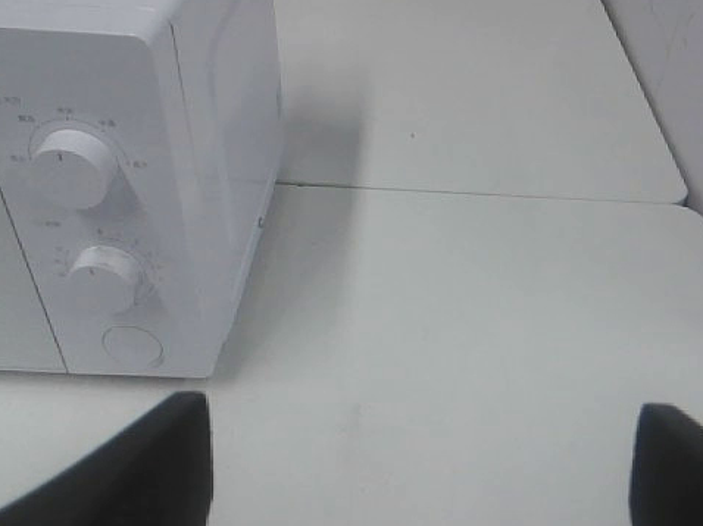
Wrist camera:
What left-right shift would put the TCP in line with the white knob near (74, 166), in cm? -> left: 16.3
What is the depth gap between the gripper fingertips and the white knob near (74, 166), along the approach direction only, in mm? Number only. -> 244
